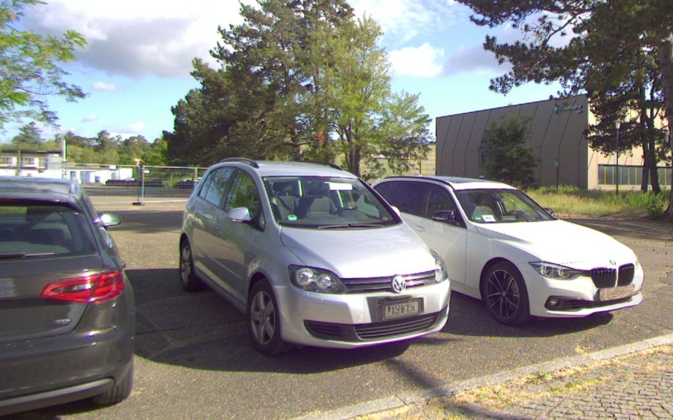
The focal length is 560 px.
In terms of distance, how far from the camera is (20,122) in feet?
42.4

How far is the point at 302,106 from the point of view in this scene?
1900 inches

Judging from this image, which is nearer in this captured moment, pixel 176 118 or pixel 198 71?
pixel 198 71

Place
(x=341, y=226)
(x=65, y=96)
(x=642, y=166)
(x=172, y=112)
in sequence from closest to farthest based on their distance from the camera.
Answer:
(x=341, y=226)
(x=65, y=96)
(x=642, y=166)
(x=172, y=112)

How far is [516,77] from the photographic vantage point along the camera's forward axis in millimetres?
18587

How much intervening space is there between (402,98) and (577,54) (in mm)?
30177

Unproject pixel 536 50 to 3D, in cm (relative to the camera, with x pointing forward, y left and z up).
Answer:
(1542, -573, 441)

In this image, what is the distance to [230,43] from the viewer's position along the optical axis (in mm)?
50487

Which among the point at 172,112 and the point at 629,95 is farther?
the point at 172,112

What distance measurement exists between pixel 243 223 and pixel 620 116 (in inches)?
1746

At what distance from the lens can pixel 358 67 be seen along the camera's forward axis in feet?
142

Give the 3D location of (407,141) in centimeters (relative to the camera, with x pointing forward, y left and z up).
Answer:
(4825, -617, 570)

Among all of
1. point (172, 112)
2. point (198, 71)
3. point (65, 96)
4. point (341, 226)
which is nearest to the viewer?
point (341, 226)

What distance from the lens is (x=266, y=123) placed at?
55486 millimetres

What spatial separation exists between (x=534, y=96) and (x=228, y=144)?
3447cm

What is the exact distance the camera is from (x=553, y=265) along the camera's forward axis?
18.1 feet

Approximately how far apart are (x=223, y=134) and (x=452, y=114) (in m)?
34.7

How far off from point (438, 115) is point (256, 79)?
3271 cm

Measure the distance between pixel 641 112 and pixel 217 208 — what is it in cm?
4486

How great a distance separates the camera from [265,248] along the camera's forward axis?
16.3 ft

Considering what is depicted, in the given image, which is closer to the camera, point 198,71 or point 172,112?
point 198,71

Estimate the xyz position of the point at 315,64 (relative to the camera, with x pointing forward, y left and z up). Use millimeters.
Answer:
(44477, 1620, 11022)

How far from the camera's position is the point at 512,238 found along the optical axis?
5.81 meters
